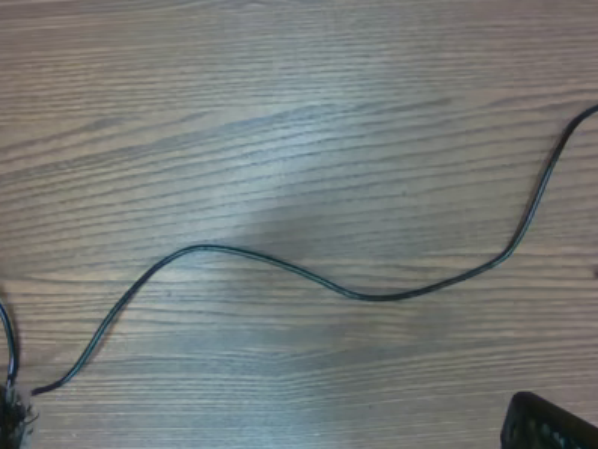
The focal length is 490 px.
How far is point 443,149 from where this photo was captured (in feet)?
1.267

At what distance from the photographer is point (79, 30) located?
372 millimetres

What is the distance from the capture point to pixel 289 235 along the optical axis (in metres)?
0.383

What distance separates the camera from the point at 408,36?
38.3 centimetres

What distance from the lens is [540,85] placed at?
388 millimetres

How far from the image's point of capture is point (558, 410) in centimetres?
8.5

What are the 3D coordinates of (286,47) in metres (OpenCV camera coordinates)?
(-0.010, -0.136, 0.379)

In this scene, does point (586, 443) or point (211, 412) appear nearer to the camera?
point (586, 443)

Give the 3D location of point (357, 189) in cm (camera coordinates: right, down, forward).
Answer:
(4.5, -2.7, 38.4)

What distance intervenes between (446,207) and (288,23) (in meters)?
0.187

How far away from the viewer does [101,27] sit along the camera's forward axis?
373 millimetres

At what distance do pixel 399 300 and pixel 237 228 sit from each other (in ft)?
0.457

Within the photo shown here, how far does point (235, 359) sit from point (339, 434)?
103 mm

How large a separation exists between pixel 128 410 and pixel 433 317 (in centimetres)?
25.4

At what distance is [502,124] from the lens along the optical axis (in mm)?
387

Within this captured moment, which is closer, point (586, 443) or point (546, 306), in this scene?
point (586, 443)

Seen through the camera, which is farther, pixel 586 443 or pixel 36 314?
pixel 36 314

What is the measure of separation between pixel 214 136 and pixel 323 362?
0.197m

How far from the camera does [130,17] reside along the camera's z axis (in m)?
0.373

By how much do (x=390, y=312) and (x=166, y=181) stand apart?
0.204 metres

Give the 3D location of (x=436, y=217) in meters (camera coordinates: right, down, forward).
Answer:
(0.106, -0.005, 0.387)
